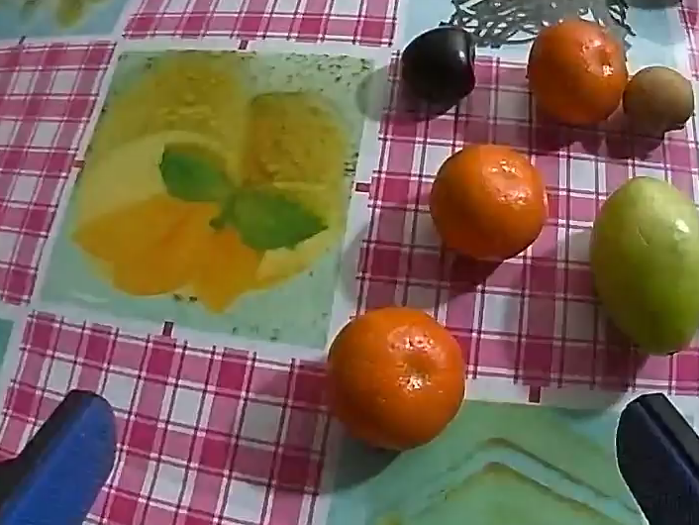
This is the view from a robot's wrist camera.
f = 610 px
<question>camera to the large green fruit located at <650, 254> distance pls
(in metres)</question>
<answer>Approximately 0.155 metres</answer>
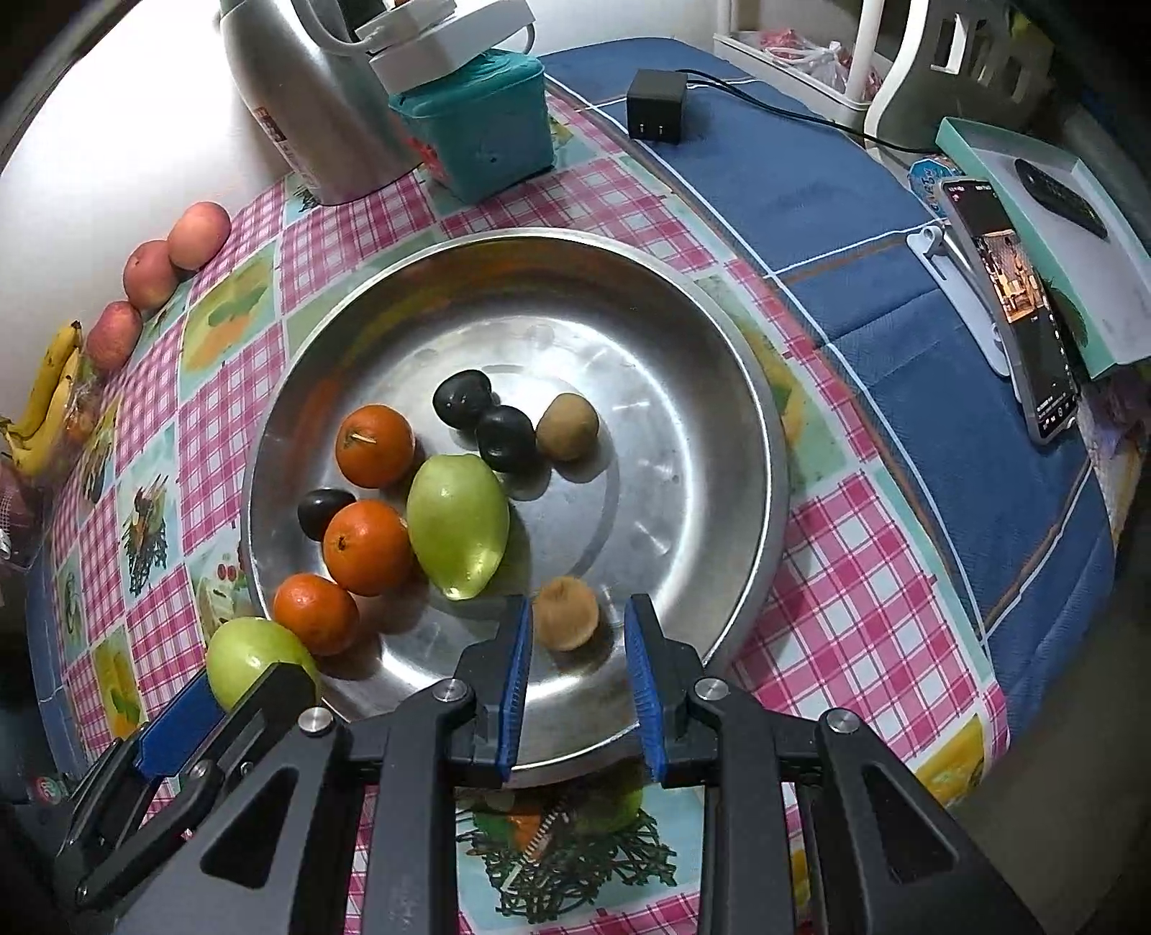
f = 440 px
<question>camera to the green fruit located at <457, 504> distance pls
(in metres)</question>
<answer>Approximately 0.146 metres</answer>
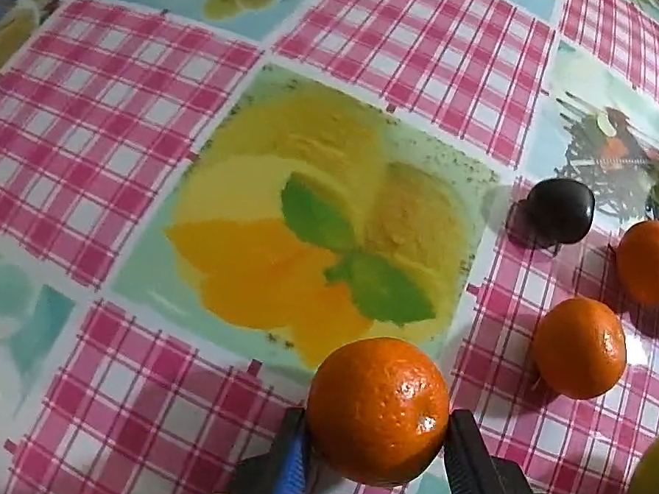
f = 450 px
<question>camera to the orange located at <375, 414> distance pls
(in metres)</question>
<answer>Approximately 0.103 metres</answer>
